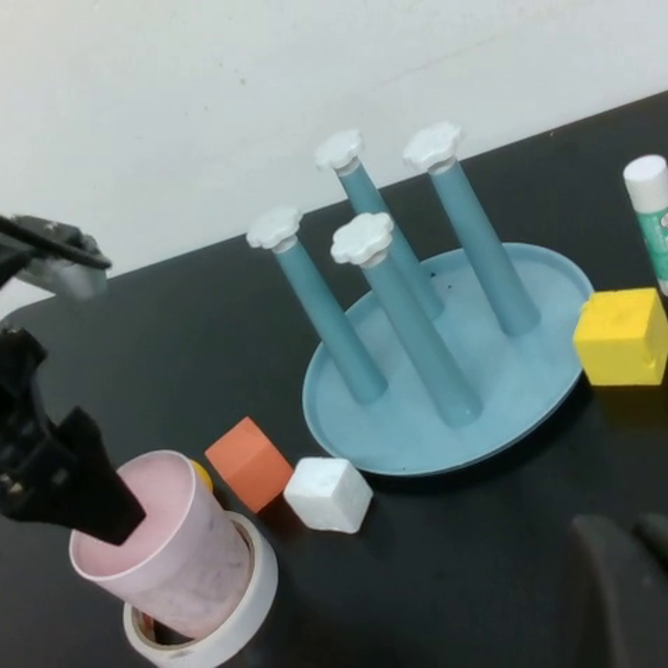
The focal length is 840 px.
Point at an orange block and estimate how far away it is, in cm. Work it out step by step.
Pixel: (251, 464)
Endpoints: (225, 434), (278, 497)
Apparent size = √((278 - 225)² + (497 - 434)²) = 82 px
Actual size ≈ 4.3 cm
Distance from the camera = focal length × actual size / apparent size = 840 × 4.3 / 82 = 44.0 cm
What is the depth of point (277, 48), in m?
0.562
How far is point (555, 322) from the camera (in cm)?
43.6
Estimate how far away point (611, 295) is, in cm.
39.6
